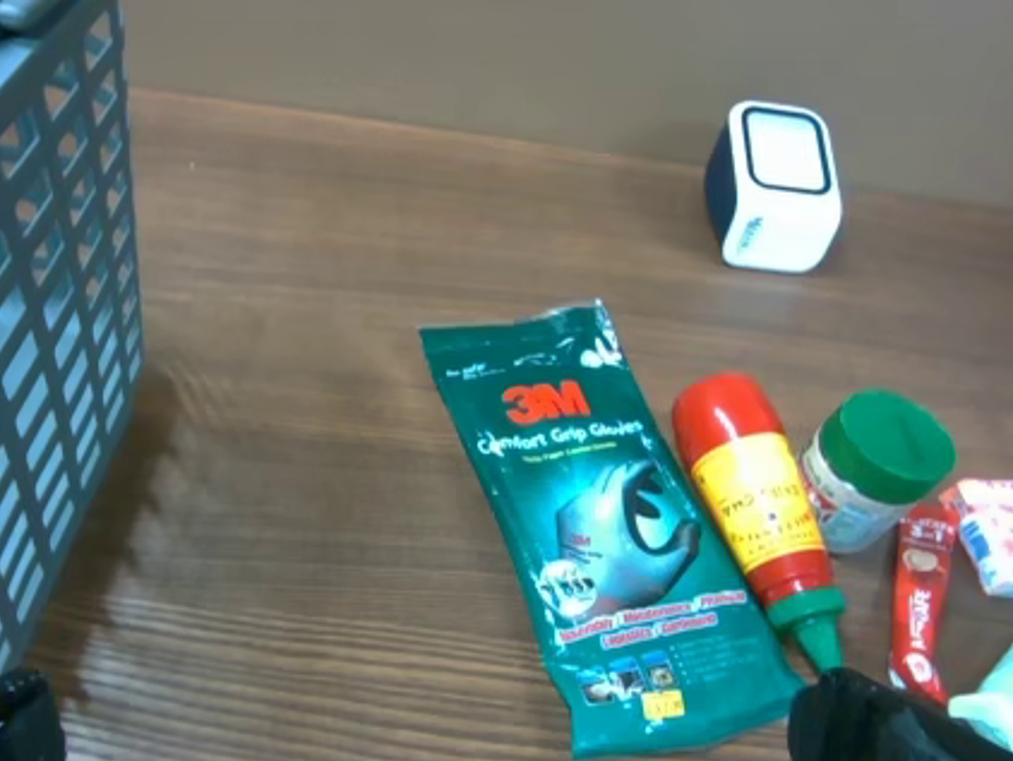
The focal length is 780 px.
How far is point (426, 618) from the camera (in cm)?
41.6
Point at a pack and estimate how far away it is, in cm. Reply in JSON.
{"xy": [673, 675], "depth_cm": 38.8}
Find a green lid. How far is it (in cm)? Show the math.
Pixel: (886, 445)
Edge pixels: (843, 404), (930, 491)
Apparent span = sqrt((930 - 843)^2 + (491 - 404)^2) = 123 px
Actual span ≈ 6.3 cm
Distance from the camera = focal length * actual span / apparent span = 780 * 6.3 / 123 = 40.0 cm
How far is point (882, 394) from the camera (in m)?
0.45
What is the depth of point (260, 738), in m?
0.37
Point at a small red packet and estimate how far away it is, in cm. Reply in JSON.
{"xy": [930, 526], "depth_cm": 48.6}
